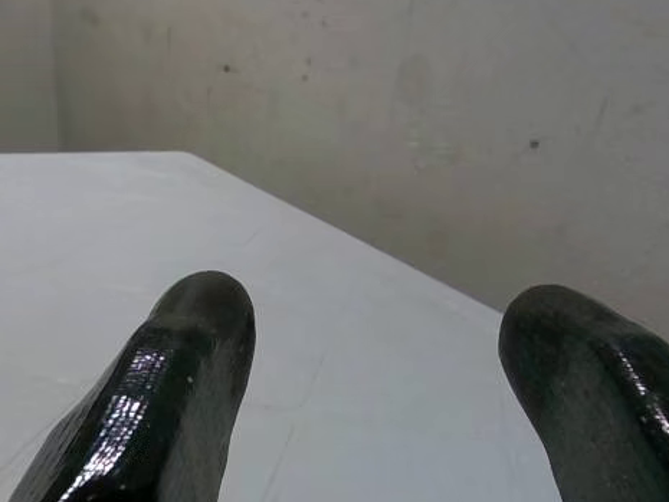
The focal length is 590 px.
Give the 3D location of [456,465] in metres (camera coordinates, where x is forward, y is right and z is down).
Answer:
(0.264, 0.055, 0.097)

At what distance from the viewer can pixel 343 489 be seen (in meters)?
0.243

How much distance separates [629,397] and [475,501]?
20.0 centimetres

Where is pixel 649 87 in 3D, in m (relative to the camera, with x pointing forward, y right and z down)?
(0.465, 0.250, -0.131)

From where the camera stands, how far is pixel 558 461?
0.278 feet

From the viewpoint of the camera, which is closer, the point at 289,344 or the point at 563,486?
the point at 563,486

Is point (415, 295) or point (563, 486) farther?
point (415, 295)

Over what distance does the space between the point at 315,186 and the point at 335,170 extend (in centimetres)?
4.8

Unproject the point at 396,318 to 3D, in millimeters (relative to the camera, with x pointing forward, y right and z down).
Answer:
(402, 42, 46)

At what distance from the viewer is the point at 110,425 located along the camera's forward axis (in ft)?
0.200

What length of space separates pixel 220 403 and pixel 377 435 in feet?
0.700

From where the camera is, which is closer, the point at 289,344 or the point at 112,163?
the point at 289,344

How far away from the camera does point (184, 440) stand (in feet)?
0.212

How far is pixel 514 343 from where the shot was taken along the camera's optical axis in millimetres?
98

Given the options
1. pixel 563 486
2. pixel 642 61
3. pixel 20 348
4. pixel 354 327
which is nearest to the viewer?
pixel 563 486

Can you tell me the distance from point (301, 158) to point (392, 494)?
0.682 meters

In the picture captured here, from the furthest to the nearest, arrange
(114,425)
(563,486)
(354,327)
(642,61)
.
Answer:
(642,61) → (354,327) → (563,486) → (114,425)

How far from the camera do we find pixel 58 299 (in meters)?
0.370

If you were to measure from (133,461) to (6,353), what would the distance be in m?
0.299

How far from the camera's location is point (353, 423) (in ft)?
0.939

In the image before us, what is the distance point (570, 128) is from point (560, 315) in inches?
19.33

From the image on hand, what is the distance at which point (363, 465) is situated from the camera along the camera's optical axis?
0.848ft

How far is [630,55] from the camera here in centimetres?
47.3
